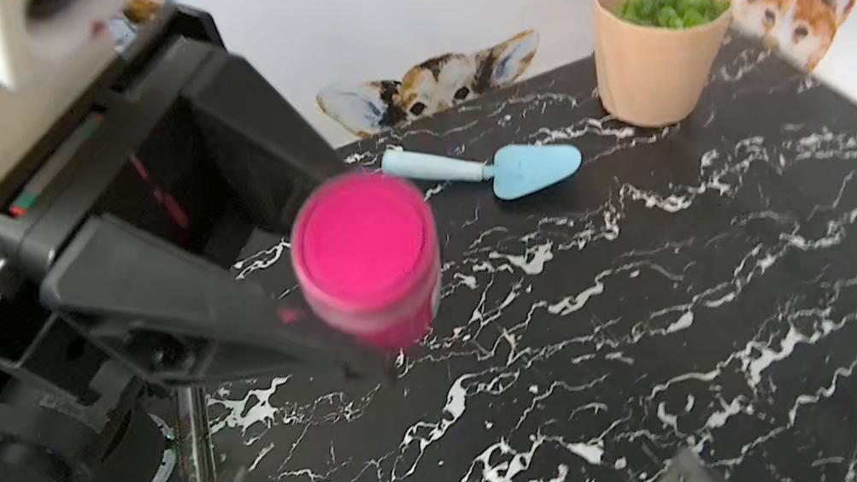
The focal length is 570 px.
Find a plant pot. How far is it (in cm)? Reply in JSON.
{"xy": [654, 64], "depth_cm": 55.2}
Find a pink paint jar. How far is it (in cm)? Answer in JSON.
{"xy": [364, 228], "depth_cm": 12.1}
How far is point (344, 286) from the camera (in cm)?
11.6
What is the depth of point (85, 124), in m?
0.15
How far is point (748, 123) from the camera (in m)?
0.61
